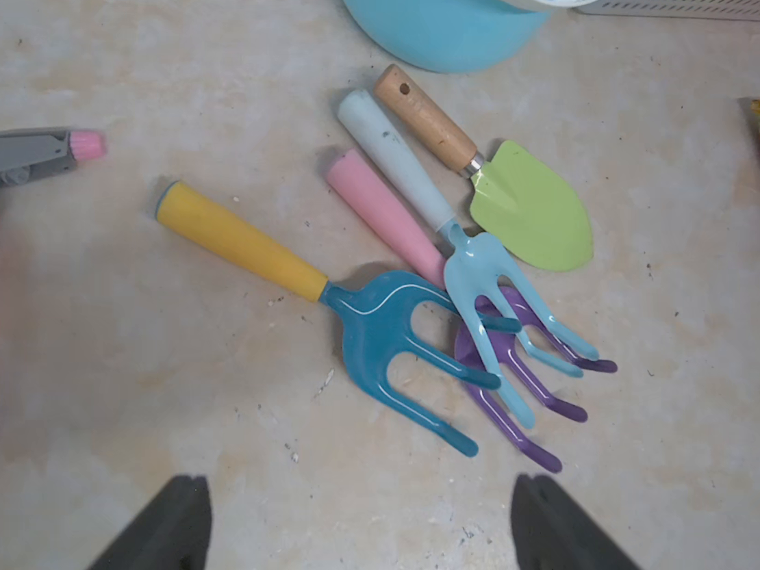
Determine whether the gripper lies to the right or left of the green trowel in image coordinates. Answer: left
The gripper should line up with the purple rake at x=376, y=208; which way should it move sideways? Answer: right
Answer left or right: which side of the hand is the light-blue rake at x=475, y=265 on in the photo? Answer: right
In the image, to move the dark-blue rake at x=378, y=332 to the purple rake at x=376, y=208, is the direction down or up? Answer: up
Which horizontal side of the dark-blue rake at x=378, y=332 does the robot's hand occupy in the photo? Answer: left
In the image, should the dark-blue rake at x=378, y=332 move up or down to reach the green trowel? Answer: up
